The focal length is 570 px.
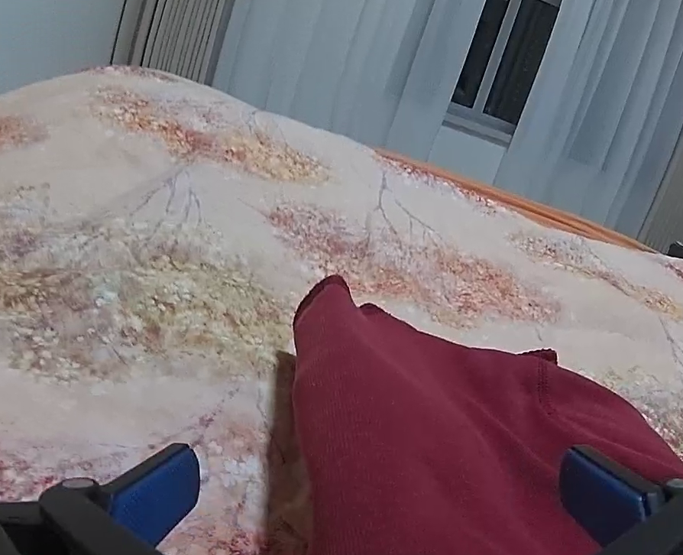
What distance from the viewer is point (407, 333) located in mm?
338

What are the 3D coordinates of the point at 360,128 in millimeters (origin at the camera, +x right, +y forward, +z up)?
(83, 2640, 710)

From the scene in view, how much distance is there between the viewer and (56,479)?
0.189m

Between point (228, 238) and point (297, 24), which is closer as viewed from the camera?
point (228, 238)

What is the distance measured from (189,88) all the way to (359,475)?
2.185ft

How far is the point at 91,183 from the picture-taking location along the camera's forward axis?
0.442 metres

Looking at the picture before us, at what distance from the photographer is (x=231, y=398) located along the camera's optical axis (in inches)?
11.10

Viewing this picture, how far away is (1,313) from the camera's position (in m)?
0.265

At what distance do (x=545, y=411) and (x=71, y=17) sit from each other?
2332 mm

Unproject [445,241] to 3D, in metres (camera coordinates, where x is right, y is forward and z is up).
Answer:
(0.110, 0.598, 0.038)

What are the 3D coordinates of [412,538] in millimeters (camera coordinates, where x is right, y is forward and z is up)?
(22, 165, -82)

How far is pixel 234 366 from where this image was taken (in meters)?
0.309

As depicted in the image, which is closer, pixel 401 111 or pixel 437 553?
pixel 437 553

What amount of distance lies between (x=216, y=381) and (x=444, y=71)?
2.528 meters

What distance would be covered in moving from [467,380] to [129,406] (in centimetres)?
18.2

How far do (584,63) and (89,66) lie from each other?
232.5cm

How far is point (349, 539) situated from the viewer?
0.167 metres

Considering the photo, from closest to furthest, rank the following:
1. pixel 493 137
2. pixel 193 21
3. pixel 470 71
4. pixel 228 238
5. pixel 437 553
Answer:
1. pixel 437 553
2. pixel 228 238
3. pixel 193 21
4. pixel 493 137
5. pixel 470 71

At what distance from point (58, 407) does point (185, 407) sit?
6.2 centimetres

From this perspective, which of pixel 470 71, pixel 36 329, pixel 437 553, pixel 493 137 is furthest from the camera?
pixel 470 71

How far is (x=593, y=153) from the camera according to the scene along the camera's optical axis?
2.621 m

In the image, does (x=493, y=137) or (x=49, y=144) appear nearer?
(x=49, y=144)

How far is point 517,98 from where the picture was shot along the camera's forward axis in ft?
10.260
